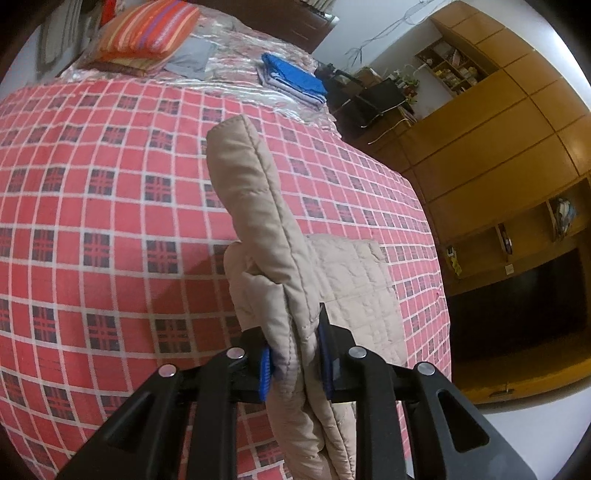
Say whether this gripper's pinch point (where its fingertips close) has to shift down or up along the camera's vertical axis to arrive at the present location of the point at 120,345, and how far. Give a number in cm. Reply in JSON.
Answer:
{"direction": "down", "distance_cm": 7.8}

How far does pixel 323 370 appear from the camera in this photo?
7.8cm

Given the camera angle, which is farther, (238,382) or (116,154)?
(116,154)

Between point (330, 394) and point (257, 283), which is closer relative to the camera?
point (330, 394)

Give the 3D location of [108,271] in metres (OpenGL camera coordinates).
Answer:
(-0.229, -0.026, -0.209)

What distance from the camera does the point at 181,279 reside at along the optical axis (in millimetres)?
265

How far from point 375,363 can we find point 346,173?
0.560m

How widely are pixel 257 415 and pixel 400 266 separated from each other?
49.6 cm

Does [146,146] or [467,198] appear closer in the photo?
[146,146]

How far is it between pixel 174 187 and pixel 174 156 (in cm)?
6.4

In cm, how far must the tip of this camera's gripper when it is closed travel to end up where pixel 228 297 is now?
18.9

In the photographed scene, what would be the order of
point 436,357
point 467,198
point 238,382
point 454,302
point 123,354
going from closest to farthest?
point 238,382
point 123,354
point 436,357
point 467,198
point 454,302

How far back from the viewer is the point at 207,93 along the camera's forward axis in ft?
1.280

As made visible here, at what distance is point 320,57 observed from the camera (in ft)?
6.086

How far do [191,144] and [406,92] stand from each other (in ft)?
9.576

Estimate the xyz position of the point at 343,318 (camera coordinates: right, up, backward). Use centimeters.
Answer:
(7.8, -11.1, -35.0)

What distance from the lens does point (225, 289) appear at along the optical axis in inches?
11.64

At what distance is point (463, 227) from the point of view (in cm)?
132.9

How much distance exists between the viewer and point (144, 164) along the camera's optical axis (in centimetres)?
27.5

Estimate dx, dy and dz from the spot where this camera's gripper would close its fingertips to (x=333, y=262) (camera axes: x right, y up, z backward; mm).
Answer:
(66, 14, -251)

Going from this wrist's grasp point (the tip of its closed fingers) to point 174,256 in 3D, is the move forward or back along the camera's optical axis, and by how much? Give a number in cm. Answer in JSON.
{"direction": "forward", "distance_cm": 13.7}

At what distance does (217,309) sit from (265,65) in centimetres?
158.1

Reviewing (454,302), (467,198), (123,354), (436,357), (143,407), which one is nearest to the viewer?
(143,407)

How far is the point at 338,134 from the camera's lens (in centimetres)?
125.8

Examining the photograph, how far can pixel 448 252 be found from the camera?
4.918 ft

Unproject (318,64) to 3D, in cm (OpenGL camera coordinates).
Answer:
(24.6, 193.6, -179.0)

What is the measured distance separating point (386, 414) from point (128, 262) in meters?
0.297
